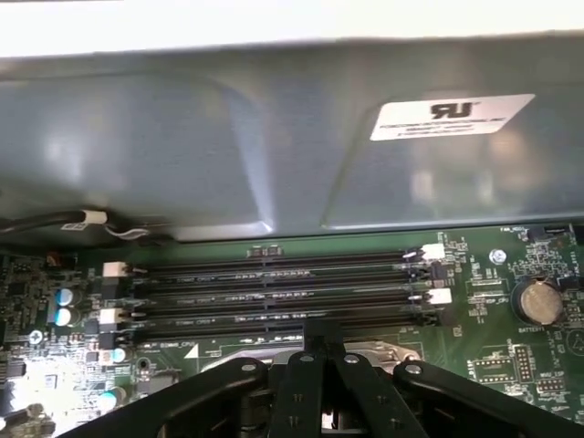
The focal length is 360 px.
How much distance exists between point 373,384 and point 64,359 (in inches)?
5.81

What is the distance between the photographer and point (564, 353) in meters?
0.173

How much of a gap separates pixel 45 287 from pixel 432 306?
0.607ft

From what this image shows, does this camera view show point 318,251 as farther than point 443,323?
Yes

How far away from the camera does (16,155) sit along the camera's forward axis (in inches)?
3.47

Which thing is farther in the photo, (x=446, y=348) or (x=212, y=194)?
(x=446, y=348)

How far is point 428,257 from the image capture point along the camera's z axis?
0.165 m

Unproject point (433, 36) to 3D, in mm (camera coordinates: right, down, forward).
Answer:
(21, -27, 53)

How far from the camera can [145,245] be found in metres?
0.179

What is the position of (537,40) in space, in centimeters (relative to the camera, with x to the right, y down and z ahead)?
(3.7, -2.8, 5.4)

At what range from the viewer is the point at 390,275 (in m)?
0.177

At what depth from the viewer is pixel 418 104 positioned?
0.071 meters

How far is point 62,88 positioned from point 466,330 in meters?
0.184

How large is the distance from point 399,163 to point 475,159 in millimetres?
22

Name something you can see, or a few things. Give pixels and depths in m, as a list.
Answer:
- grey case wall [275,137]: 0.082 m
- coin battery [534,302]: 0.172 m

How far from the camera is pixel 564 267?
0.182 m

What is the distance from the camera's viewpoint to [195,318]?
0.172 m

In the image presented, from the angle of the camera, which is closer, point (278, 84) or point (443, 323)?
point (278, 84)
